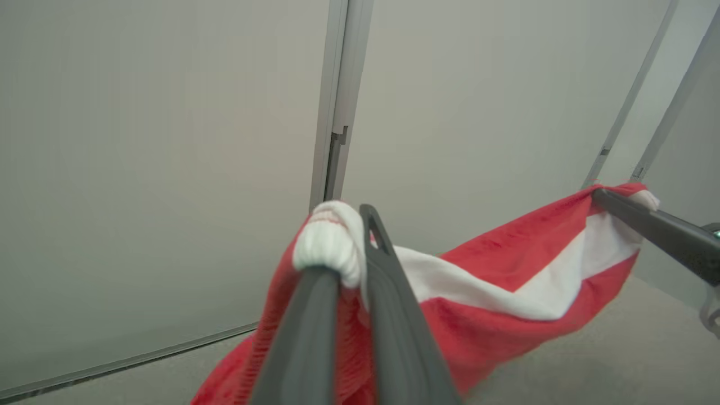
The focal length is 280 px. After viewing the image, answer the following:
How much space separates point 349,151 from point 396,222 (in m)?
0.218

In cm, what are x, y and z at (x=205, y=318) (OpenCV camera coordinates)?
(-28.4, 22.8, 50.2)

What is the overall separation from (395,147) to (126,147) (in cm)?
40.4

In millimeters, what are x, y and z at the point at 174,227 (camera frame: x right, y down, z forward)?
(-275, 49, 405)

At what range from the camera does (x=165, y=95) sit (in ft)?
1.082

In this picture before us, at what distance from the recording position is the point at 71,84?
285 millimetres

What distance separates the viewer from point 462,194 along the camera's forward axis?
0.676 meters

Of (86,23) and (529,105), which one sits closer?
(86,23)

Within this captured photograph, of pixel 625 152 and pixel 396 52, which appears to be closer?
pixel 396 52

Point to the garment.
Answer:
(506, 281)

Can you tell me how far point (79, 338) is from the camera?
1.353 feet

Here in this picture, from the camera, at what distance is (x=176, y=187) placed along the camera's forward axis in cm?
38.2

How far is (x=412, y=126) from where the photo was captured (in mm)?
518

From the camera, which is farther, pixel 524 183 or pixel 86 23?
pixel 524 183

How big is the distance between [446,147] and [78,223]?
2.022 feet

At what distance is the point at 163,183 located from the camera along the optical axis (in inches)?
14.65

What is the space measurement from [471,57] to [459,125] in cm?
12.7

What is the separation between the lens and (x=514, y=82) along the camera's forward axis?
0.581 metres
